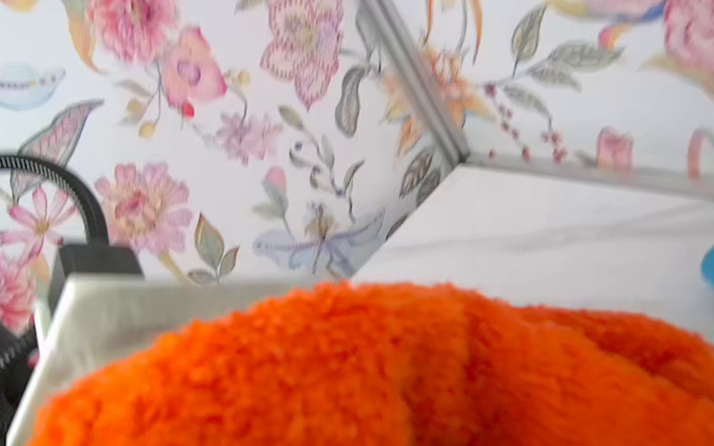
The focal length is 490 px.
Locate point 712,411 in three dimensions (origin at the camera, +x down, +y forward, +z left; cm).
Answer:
(2.7, 8.2, -5.3)

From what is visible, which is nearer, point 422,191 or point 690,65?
point 690,65

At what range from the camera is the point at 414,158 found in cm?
90.0

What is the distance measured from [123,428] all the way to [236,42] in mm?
724

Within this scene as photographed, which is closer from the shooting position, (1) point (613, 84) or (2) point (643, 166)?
(1) point (613, 84)

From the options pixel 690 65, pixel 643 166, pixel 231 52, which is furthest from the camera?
pixel 231 52

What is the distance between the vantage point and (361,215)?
0.87m

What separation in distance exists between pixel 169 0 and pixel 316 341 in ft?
2.32

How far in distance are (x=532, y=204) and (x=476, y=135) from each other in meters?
0.21

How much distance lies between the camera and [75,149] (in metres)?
0.62

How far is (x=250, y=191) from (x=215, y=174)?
6.0 cm

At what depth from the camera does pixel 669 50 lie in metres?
0.54

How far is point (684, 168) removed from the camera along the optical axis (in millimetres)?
606

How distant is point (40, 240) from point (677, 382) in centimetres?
72.1

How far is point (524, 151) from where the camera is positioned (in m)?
0.80

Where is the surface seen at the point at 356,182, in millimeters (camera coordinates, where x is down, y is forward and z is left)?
(-64, 852, 7)

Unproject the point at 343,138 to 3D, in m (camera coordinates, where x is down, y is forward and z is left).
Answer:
(-0.130, 0.823, 0.028)

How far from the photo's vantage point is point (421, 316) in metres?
0.07

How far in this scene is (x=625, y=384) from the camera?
7.9 centimetres

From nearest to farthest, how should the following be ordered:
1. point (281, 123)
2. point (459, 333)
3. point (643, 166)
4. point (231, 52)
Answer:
1. point (459, 333)
2. point (643, 166)
3. point (231, 52)
4. point (281, 123)

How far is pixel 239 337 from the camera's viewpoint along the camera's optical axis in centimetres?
6.1

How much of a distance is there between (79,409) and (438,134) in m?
0.87

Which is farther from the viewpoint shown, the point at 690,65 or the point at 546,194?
the point at 546,194
